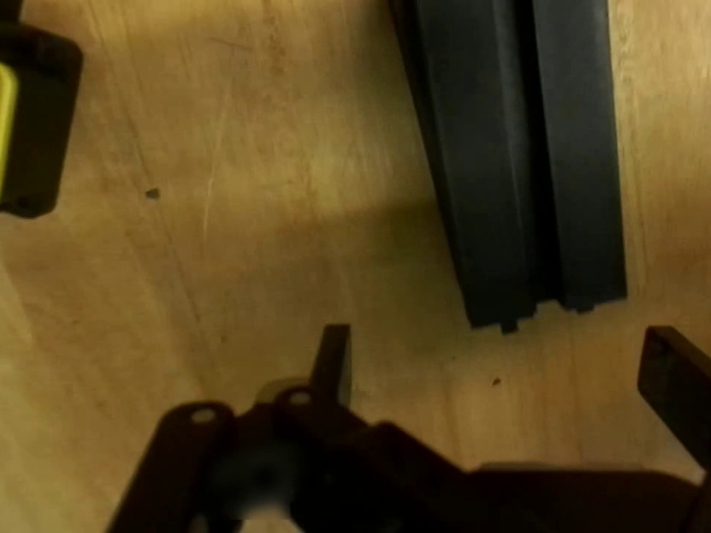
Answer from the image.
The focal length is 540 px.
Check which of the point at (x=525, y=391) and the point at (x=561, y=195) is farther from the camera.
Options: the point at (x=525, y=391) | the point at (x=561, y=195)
the point at (x=525, y=391)
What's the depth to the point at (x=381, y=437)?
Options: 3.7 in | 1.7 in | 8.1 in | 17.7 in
3.7 in
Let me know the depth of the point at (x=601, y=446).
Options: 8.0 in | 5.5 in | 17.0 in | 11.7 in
11.7 in
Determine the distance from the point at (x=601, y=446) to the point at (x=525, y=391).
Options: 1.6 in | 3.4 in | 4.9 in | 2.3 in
2.3 in
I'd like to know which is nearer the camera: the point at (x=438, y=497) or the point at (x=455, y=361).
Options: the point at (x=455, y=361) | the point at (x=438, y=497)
the point at (x=438, y=497)
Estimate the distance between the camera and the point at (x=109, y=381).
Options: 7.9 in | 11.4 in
11.4 in
